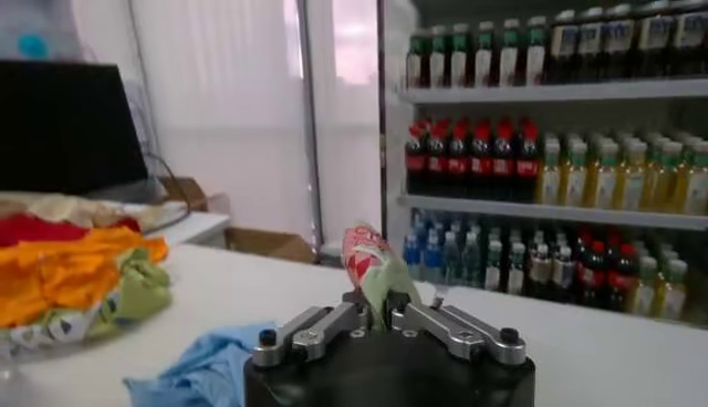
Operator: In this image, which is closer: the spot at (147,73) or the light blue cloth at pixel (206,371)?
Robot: The light blue cloth at pixel (206,371) is in front.
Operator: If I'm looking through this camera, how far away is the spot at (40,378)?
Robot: That's 44.0 centimeters.
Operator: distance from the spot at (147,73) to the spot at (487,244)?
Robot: Around 228.8 centimeters, point to point.
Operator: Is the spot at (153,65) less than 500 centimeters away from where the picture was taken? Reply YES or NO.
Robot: YES.
